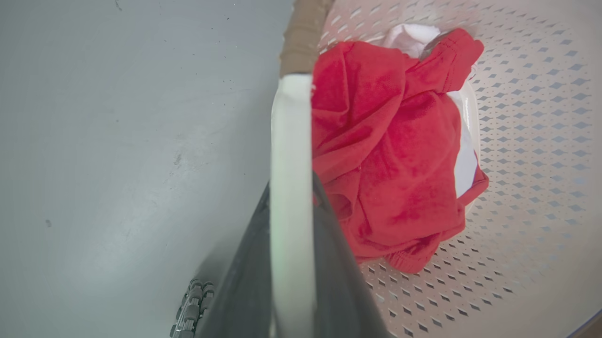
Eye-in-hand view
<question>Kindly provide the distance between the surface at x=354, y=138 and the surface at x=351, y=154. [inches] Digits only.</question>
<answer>0.6</answer>
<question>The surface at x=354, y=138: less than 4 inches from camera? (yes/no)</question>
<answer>No.</answer>
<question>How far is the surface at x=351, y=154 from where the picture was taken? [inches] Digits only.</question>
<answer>6.5</answer>
